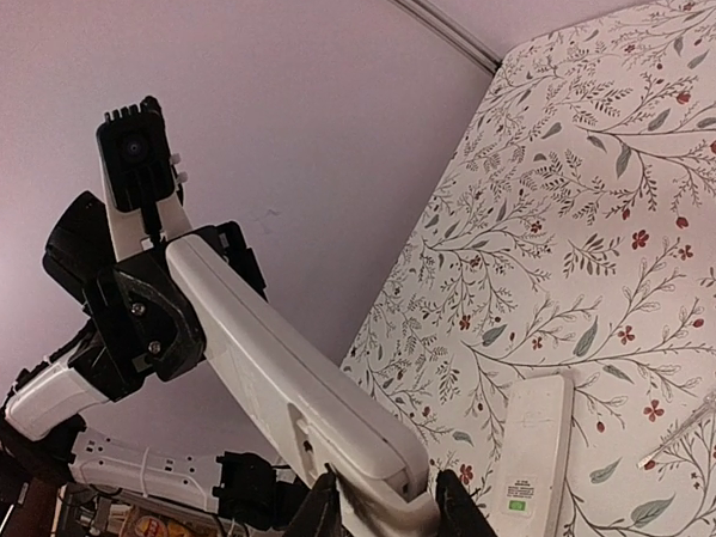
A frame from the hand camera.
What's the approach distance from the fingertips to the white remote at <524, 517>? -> Close to 86 mm.
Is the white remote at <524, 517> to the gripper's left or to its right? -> Right, that's it.
